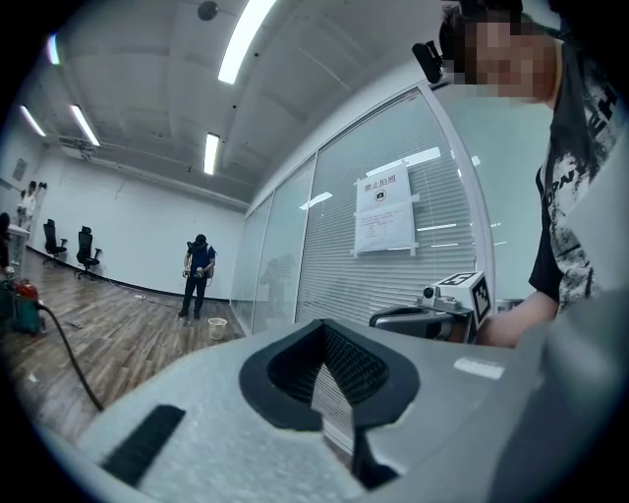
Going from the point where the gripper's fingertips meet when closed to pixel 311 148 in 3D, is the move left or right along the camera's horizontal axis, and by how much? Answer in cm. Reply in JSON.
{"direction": "left", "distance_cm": 11.7}

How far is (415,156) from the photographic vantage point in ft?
2.03

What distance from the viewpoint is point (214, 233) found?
3403 millimetres

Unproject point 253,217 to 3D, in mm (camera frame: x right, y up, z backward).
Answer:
(-1466, 732, -3043)

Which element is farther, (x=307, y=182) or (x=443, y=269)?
(x=307, y=182)

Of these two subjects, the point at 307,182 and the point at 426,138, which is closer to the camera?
the point at 426,138

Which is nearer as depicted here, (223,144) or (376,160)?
(376,160)

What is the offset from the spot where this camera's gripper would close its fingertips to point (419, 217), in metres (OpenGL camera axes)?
(0.431, 0.203, -0.474)

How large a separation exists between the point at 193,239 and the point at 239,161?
7.327 feet

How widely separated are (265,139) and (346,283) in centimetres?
319.4

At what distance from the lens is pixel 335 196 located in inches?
41.21

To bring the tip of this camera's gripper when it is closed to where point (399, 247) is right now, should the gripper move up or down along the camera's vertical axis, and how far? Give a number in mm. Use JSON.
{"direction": "up", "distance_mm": 72}

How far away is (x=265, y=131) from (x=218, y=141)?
3.233 ft

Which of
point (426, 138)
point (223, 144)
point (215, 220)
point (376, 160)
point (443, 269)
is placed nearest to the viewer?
point (443, 269)

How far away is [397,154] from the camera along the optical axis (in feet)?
2.30

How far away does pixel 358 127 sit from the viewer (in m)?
0.99

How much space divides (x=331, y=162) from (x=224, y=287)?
385.6 centimetres

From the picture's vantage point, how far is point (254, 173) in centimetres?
343.0

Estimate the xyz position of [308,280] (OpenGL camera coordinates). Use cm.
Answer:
(-9.2, -22.2, -110.4)

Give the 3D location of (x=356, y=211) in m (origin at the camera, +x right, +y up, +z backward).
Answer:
(0.217, 0.239, -0.870)

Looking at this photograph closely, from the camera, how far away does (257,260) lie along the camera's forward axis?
2166mm

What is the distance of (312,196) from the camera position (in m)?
1.30

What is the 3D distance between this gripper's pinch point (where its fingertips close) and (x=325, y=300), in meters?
0.86

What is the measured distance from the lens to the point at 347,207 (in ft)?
3.07

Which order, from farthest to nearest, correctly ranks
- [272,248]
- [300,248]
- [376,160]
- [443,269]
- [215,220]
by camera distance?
[215,220]
[272,248]
[300,248]
[376,160]
[443,269]

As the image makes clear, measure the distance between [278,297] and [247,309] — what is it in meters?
1.18

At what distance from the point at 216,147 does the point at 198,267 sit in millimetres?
2049
